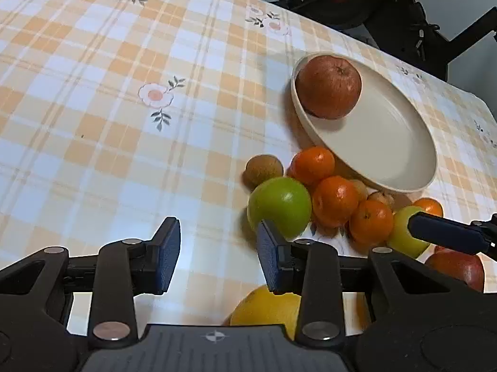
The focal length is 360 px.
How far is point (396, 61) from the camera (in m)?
0.541
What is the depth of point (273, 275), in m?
0.112
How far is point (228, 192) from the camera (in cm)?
27.1
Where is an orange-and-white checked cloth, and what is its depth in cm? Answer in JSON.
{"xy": [103, 93], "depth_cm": 29.1}
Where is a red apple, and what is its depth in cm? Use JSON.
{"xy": [465, 267], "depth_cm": 23.2}
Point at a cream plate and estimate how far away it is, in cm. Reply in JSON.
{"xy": [384, 138], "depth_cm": 37.4}
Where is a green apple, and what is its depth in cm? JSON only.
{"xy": [283, 201], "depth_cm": 22.9}
